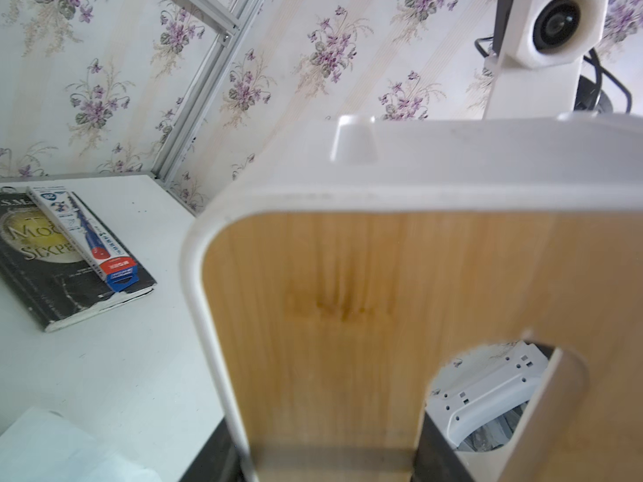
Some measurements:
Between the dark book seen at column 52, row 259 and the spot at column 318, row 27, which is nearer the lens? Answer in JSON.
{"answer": "dark book seen at column 52, row 259"}
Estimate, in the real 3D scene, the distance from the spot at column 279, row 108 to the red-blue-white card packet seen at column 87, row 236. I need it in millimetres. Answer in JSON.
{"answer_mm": 478}
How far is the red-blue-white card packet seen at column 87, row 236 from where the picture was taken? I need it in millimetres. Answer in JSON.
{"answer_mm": 455}
